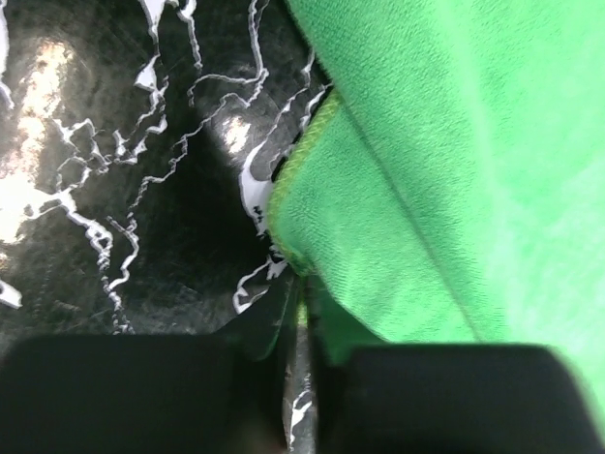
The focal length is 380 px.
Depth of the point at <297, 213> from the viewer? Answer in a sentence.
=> From the lens, the point at <297, 213> is about 13.9 cm away.
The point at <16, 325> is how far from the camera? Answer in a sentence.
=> The image puts the point at <16, 325> at a depth of 12.2 cm.
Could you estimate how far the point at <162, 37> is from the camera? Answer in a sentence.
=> Seen from the camera, the point at <162, 37> lies at a depth of 10.8 cm.
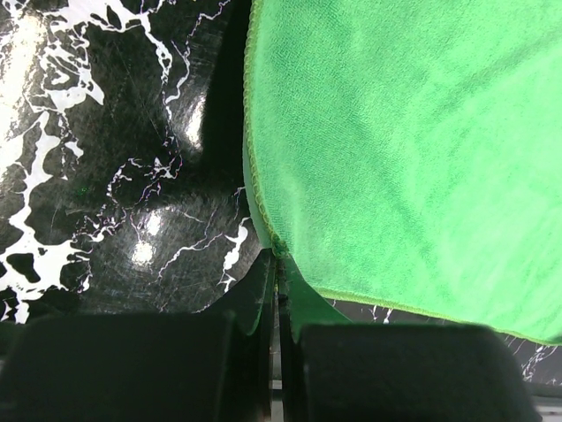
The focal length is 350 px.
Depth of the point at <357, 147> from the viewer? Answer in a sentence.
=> From the lens, the point at <357, 147> is about 19.9 cm away.
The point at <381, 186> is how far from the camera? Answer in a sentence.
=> The image puts the point at <381, 186> at a depth of 21.8 cm.
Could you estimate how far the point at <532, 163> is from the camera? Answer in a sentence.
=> Seen from the camera, the point at <532, 163> lies at a depth of 27.1 cm.
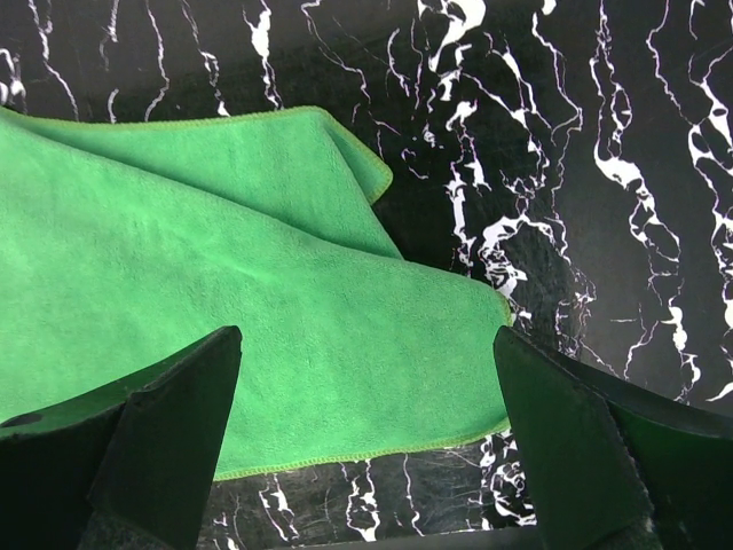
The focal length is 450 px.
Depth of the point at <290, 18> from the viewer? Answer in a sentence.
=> From the lens, the point at <290, 18> is about 28.0 cm away.
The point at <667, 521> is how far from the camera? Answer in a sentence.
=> The image puts the point at <667, 521> at a depth of 6.5 cm.
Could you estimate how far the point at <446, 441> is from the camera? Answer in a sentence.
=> Seen from the camera, the point at <446, 441> lies at a depth of 30.7 cm.
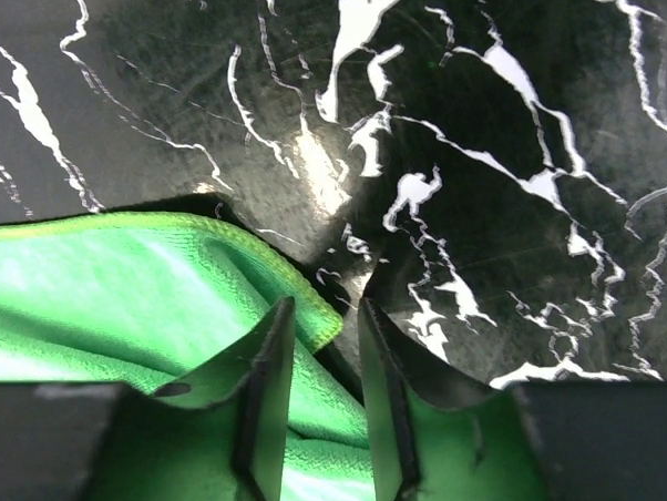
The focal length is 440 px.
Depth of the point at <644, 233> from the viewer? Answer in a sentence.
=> From the lens, the point at <644, 233> is about 11.4 cm away.
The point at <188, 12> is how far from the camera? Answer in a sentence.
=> The image puts the point at <188, 12> at a depth of 12.0 cm.
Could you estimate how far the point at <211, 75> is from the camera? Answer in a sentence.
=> Seen from the camera, the point at <211, 75> lies at a depth of 12.7 cm.
